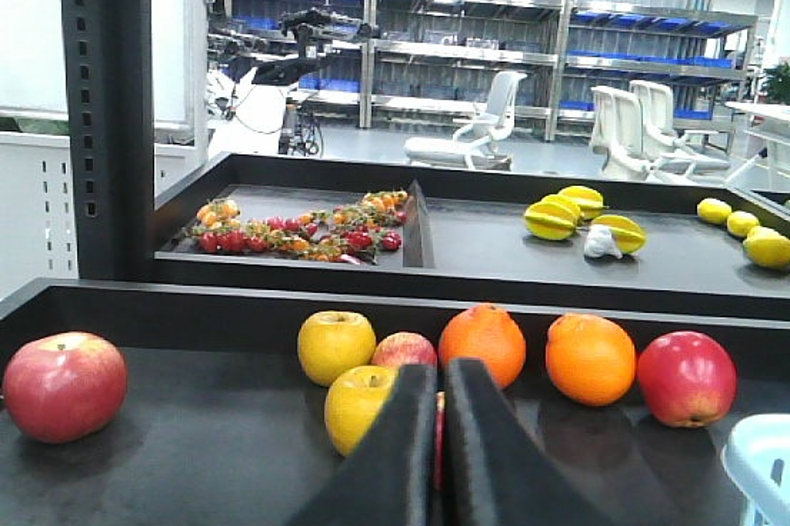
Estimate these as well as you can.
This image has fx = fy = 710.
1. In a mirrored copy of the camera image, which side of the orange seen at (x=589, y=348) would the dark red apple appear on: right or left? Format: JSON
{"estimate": "right"}
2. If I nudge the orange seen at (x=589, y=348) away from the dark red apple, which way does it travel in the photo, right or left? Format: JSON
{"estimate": "right"}
